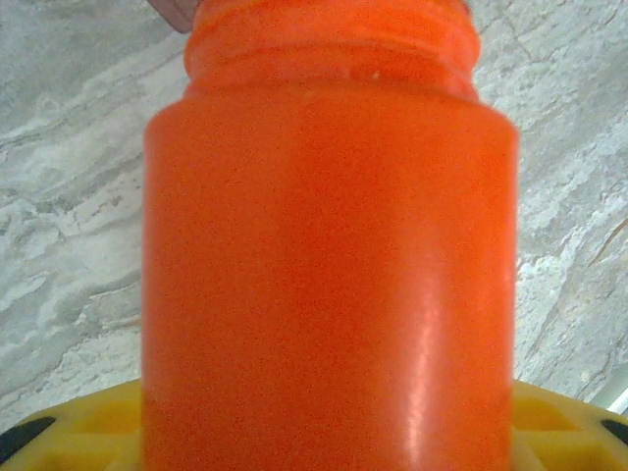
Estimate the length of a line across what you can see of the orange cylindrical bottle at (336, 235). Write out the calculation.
Actual size ≈ 5.4 cm
Opposite edges: (144, 235), (514, 235)
Size in the image = 514 − 144 = 370 px
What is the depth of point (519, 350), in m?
0.156
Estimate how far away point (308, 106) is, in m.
0.046
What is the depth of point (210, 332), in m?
0.048
